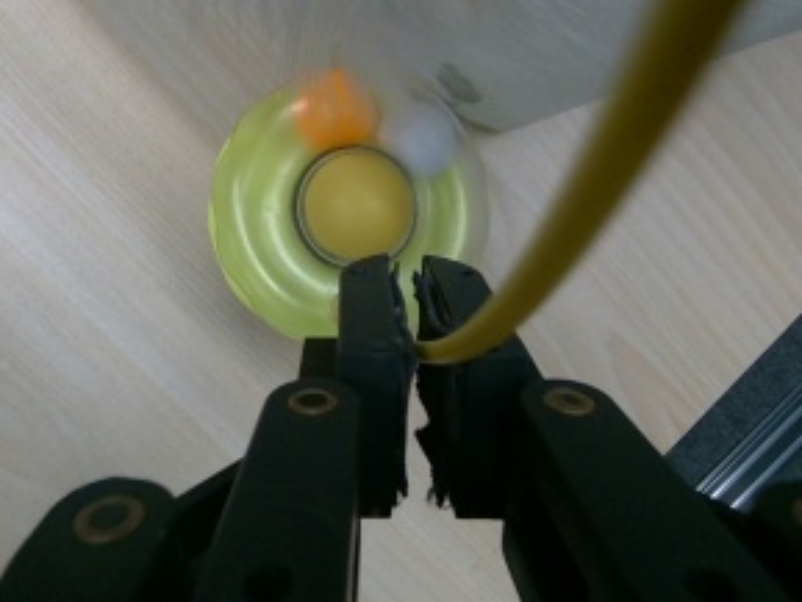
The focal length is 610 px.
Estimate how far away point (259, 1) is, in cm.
22.4
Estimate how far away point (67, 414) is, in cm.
22.4
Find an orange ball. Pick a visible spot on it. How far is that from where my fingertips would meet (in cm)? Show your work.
Where the fingertips would meet: at (399, 303), depth ≈ 11.2 cm
Orange ball: at (334, 109), depth ≈ 18.0 cm
Forward = object depth - fingertip depth = 18.0 - 11.2 = 6.8 cm
Right of the fingertips ≈ -1.4 cm
Down from the fingertips ≈ -5.4 cm
Straight-line distance = √(forward² + right² + down²) = √(6.8² + (-1.4)² + (-5.4)²) = 8.8 cm
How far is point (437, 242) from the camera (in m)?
0.191
